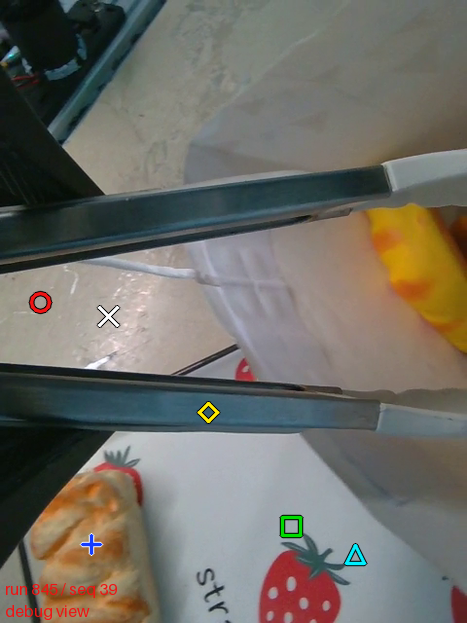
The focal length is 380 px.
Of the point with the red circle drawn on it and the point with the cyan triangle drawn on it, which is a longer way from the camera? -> The point with the red circle drawn on it is further.
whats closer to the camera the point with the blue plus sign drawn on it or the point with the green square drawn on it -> The point with the blue plus sign drawn on it, it seems.
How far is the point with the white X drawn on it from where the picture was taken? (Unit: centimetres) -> Roughly 31.3 cm.
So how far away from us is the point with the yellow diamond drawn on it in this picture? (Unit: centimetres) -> The camera is 7.8 cm from the point with the yellow diamond drawn on it.
